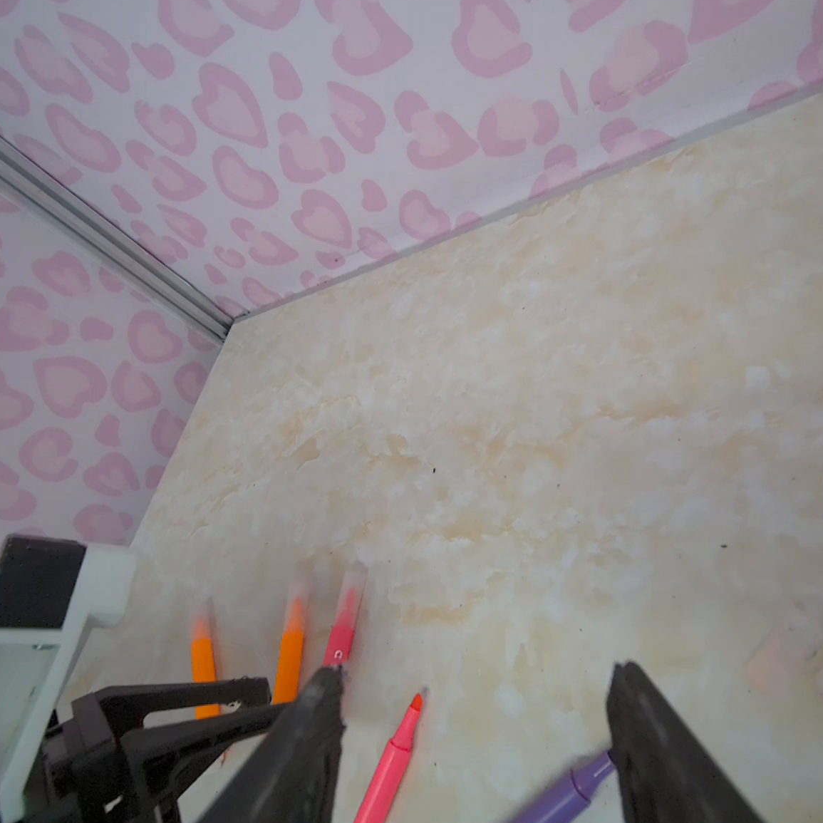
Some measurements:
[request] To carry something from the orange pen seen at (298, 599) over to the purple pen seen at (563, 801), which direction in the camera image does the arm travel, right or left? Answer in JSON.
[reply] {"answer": "right"}
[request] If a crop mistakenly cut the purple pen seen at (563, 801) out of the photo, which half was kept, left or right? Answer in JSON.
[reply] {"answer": "left"}
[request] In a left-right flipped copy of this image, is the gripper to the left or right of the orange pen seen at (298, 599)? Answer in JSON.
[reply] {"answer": "left"}
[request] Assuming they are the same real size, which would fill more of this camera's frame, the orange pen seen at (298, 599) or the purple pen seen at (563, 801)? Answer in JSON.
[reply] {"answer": "the purple pen"}
